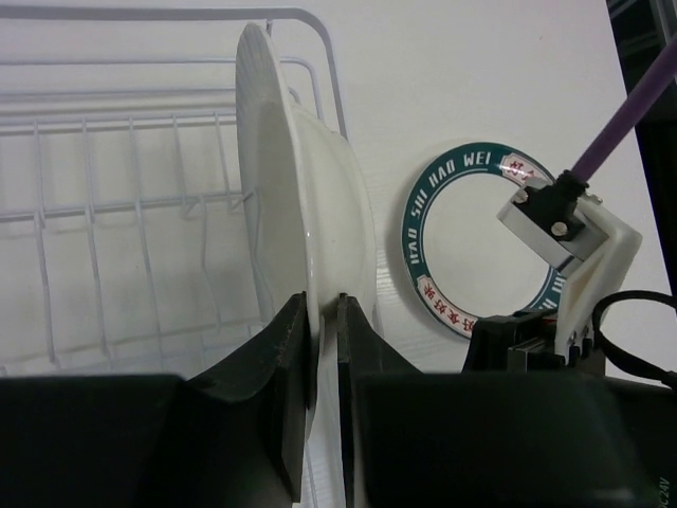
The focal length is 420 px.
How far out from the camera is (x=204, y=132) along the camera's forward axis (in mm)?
322

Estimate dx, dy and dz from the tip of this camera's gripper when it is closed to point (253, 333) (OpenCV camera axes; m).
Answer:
(-0.061, 0.042, 0.166)

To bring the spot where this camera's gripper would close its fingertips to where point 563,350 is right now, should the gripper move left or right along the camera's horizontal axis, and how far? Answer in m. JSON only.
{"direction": "right", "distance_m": 0.097}

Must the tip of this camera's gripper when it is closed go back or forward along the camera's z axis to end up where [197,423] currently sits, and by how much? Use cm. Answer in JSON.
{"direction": "back", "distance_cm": 10.4}

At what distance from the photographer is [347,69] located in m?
0.359

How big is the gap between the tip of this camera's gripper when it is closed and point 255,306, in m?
0.180

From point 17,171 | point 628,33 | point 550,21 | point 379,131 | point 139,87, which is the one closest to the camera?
point 17,171

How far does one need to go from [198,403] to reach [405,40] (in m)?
0.403

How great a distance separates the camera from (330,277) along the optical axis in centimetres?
14.2

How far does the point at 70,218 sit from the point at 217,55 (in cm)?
16.8

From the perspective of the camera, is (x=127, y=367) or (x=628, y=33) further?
(x=628, y=33)

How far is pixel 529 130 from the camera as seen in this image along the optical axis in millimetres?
399

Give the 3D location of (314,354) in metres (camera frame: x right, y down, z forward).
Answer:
(-0.009, 0.031, 0.128)

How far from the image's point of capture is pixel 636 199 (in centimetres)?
42.5

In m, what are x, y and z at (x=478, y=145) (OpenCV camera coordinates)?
(0.121, -0.097, 0.368)

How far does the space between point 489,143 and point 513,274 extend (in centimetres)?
12.0

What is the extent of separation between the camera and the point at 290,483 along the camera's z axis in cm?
9.4

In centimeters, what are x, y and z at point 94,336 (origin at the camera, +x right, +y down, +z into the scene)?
(-17.4, 5.7, 28.9)

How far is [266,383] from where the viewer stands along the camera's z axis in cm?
7.2

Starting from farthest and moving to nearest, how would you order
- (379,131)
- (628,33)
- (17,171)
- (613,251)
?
(628,33), (379,131), (17,171), (613,251)

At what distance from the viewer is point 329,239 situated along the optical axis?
143 millimetres

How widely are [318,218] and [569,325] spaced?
0.114 meters

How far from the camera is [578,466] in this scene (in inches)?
1.17

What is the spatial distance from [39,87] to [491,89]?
1.233ft

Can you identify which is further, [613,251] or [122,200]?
[122,200]

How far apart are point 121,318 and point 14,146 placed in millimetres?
141

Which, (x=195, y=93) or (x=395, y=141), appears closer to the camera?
(x=195, y=93)
